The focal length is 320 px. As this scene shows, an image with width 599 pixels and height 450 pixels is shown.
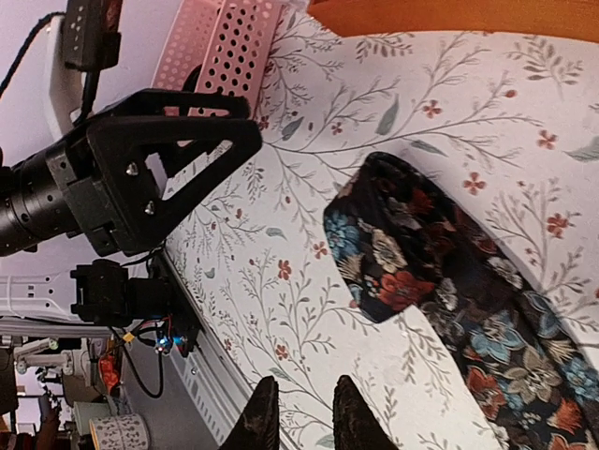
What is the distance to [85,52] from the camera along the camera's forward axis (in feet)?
0.392

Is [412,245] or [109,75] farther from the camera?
[109,75]

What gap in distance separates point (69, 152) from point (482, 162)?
0.225 m

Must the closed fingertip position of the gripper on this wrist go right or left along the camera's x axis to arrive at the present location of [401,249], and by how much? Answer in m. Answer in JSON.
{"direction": "right", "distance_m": 0.049}

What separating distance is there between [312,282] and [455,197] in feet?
0.442

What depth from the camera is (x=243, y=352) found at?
31.9 cm

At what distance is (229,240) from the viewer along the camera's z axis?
0.362 meters

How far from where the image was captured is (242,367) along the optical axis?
1.044ft

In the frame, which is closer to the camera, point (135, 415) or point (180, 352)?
point (180, 352)

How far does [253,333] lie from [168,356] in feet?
0.786

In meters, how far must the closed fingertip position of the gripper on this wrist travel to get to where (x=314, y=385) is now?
0.176

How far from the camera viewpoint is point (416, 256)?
16.0 centimetres

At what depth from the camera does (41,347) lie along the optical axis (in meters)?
0.876

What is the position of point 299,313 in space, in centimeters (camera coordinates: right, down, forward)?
(-0.2, 7.9, 27.0)

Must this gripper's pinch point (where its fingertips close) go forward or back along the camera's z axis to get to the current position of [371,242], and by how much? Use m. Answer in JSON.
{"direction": "forward", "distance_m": 0.077}

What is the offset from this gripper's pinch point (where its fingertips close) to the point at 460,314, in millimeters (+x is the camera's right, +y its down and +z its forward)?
(88, -1, 65)

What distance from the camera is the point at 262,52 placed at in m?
0.346

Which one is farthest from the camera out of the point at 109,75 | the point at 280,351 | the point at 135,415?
the point at 135,415

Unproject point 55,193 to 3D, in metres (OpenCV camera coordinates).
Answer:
(-0.138, -0.016, 0.143)

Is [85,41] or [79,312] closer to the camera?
[85,41]

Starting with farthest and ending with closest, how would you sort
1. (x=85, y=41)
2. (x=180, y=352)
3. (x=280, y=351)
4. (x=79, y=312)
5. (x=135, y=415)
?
(x=135, y=415) → (x=180, y=352) → (x=79, y=312) → (x=280, y=351) → (x=85, y=41)

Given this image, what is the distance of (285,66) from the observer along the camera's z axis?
328 millimetres

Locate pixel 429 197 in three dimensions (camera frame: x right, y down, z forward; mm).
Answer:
(82, -16, 193)

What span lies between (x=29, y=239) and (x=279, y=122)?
255 millimetres

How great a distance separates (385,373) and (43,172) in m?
0.255

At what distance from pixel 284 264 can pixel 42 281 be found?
323 millimetres

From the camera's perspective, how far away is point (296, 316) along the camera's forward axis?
0.892 feet
